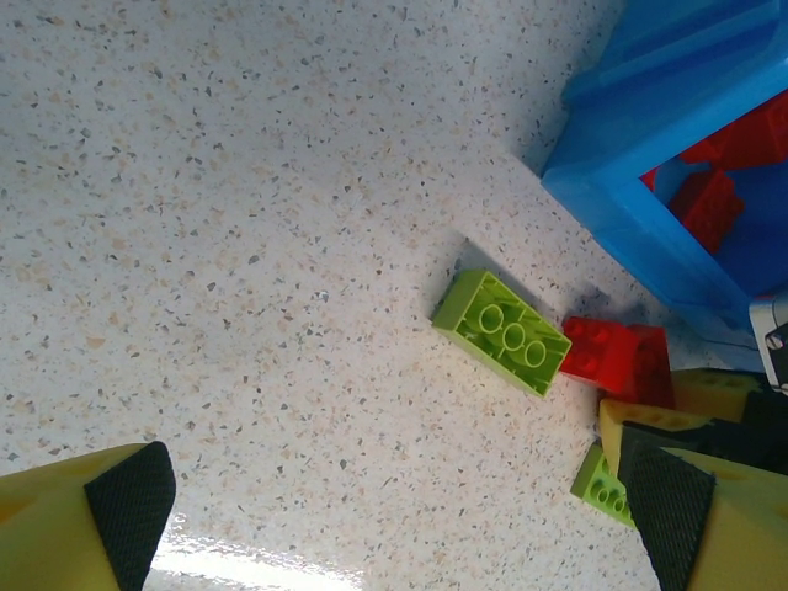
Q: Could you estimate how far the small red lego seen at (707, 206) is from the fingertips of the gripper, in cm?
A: 27.1 centimeters.
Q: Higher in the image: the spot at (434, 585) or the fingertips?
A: The fingertips.
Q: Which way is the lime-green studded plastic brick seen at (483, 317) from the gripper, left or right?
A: Right.
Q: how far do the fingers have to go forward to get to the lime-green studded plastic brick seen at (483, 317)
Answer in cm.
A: 12.5 centimeters.
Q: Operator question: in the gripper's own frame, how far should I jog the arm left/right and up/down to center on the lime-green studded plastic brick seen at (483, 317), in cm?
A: Right by 3.7 centimeters; down by 3.7 centimeters.
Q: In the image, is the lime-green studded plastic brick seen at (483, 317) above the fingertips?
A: Yes.
